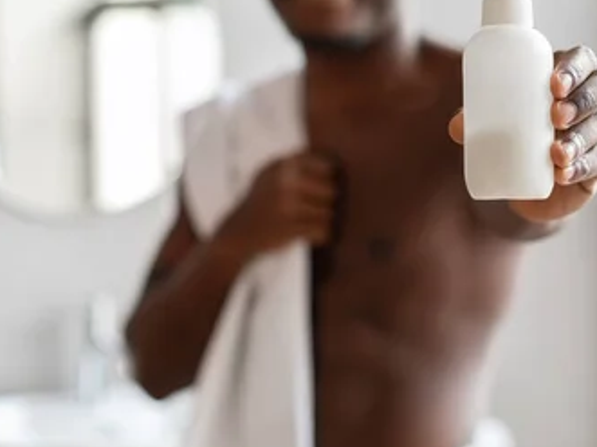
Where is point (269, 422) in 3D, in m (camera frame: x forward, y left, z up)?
(1.13, 0.02, -0.17)

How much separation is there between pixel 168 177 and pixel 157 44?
199 mm

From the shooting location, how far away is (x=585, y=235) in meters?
2.23

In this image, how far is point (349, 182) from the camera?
111 centimetres

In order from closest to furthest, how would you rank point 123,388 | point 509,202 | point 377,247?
point 509,202
point 377,247
point 123,388

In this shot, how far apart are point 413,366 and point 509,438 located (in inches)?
40.4

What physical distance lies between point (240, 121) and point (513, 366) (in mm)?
1126

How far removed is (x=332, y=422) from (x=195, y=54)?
101cm

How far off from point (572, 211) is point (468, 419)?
0.32 m

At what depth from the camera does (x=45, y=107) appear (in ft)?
6.40

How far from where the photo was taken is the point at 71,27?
76.7 inches

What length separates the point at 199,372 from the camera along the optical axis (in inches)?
48.3

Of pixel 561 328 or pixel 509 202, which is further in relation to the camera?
pixel 561 328

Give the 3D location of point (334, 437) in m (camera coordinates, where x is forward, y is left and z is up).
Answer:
(1.11, -0.03, -0.17)

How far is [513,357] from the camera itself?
2.21 m

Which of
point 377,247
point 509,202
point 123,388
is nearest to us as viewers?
point 509,202

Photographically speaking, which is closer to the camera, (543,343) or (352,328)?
(352,328)

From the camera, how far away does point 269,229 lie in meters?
1.10

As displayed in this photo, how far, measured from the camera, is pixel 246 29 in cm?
205

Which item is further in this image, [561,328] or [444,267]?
[561,328]

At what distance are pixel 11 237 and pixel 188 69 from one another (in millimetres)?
359

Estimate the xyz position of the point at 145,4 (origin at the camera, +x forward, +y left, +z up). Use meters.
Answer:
(1.99, 0.23, 0.33)

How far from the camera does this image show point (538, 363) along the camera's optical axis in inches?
87.4
